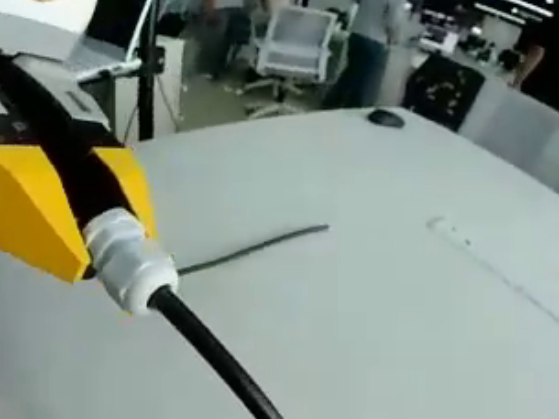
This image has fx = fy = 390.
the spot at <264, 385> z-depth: 0.285 metres
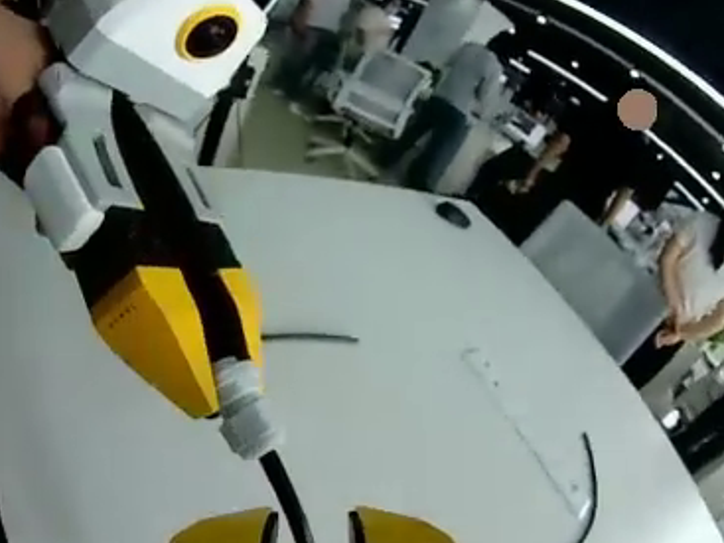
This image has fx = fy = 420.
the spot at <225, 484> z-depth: 0.277 metres
